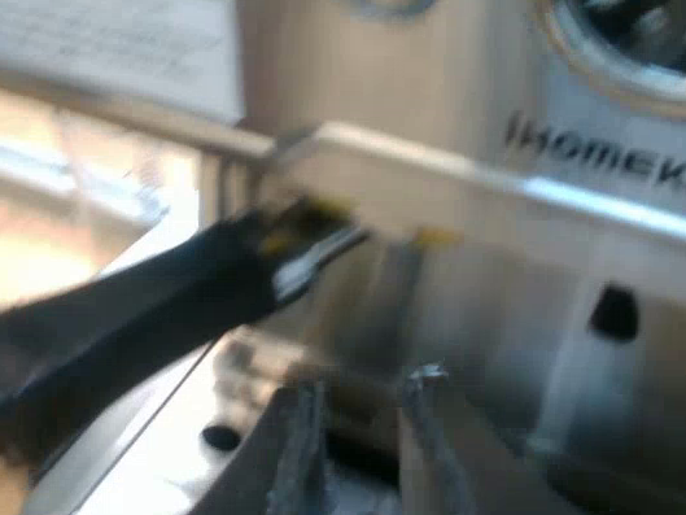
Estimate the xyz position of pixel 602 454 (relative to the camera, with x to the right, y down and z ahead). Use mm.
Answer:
(102, 78, 314)

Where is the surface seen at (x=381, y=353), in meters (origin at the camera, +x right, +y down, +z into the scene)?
(0.016, 0.040, 0.330)

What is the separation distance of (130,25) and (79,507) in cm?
19.6

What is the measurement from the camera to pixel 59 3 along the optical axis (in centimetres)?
15.5

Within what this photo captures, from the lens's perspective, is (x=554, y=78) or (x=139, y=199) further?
(x=139, y=199)

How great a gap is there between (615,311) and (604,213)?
2.90 inches

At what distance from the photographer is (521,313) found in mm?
289

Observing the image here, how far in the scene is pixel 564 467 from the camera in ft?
1.035

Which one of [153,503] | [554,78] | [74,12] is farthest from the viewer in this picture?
[153,503]

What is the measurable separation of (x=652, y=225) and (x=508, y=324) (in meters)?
0.166

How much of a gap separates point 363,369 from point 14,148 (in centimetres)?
32.1

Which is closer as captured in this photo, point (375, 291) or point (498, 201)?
point (498, 201)

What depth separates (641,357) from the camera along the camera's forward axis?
0.918 ft

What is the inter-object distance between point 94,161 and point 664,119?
0.317 m

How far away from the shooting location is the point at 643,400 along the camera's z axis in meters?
0.290

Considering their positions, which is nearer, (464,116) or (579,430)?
(464,116)

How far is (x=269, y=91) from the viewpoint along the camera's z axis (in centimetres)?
14.8

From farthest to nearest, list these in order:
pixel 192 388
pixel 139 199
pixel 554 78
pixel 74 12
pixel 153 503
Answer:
pixel 139 199, pixel 192 388, pixel 153 503, pixel 74 12, pixel 554 78

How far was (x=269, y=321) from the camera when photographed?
13.70 inches

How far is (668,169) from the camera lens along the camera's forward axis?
12.6 cm

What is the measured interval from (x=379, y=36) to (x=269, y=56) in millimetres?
22

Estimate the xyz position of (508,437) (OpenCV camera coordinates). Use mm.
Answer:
(68, 74, 324)

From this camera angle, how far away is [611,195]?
0.436ft
